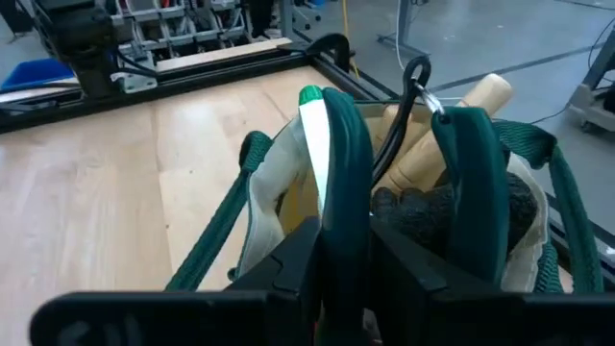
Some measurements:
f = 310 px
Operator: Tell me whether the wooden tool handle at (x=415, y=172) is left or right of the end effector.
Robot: right
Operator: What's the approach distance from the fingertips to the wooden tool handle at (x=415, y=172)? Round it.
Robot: about 6 cm
